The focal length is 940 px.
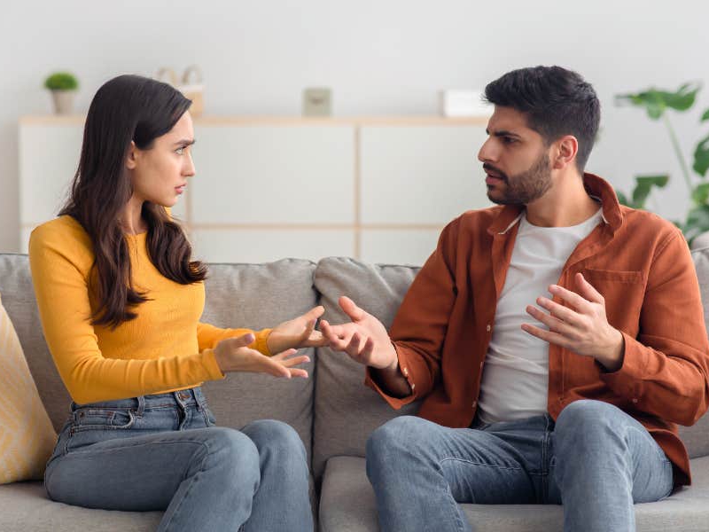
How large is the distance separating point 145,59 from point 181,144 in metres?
3.33

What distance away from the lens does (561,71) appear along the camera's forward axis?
2177 millimetres

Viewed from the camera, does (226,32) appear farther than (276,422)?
Yes

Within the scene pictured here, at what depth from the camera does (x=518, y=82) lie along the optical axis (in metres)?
2.17

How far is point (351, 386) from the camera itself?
2154 mm

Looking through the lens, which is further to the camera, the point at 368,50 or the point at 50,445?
the point at 368,50

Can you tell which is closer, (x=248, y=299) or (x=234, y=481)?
(x=234, y=481)

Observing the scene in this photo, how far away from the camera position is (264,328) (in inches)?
85.5

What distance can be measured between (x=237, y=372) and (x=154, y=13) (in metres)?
3.35

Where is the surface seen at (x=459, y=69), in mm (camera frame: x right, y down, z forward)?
(559, -1046, 5029)

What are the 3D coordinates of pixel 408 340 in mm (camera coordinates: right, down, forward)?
(121, 169, 2127)

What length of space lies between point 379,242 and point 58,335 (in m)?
3.06

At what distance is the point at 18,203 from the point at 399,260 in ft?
6.87

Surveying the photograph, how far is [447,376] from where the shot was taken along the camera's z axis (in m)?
2.10

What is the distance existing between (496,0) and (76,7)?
7.29ft

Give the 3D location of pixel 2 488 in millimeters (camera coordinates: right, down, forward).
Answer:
(-693, 437, 1855)

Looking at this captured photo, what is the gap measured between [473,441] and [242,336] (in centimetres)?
51

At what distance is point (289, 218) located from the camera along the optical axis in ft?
15.5

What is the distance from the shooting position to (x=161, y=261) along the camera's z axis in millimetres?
1921

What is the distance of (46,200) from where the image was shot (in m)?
4.73

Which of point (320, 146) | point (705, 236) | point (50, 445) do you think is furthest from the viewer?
point (320, 146)

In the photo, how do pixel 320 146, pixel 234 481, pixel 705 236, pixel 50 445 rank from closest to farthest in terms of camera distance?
pixel 234 481 → pixel 50 445 → pixel 705 236 → pixel 320 146

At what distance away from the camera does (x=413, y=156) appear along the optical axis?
186 inches
